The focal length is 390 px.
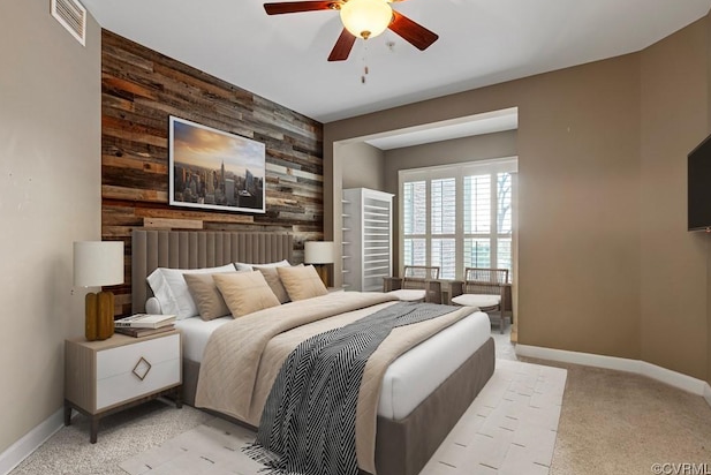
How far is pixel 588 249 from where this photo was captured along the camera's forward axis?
3.74 meters

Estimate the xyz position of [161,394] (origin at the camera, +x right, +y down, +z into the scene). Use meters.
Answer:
(-1.33, 1.08, 2.64)

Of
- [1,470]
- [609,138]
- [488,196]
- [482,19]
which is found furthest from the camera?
[488,196]

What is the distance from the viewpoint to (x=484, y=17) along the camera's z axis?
9.69 ft

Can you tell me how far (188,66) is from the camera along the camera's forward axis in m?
3.72

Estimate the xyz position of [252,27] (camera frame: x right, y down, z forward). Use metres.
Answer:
(-0.82, -1.68, 3.07)

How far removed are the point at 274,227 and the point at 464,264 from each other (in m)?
3.22

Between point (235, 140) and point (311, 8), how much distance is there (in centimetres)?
221

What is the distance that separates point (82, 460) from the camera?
2.12 metres

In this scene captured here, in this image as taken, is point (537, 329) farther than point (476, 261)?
No

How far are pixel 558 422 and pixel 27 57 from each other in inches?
157

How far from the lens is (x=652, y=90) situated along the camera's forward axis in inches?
134

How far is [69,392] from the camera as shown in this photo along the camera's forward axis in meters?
2.49

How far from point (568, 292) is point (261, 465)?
10.7ft

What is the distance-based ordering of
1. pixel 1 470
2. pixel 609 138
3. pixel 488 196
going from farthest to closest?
1. pixel 488 196
2. pixel 609 138
3. pixel 1 470

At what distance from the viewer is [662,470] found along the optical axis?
2035 millimetres

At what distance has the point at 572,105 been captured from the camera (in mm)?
3803

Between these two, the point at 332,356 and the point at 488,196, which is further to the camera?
the point at 488,196

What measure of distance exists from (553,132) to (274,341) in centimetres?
340

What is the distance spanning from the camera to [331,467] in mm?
1911

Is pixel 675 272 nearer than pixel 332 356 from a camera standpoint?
No

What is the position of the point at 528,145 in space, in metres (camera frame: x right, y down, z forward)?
(1.82, -0.96, 4.05)

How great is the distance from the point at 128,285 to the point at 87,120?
132 centimetres
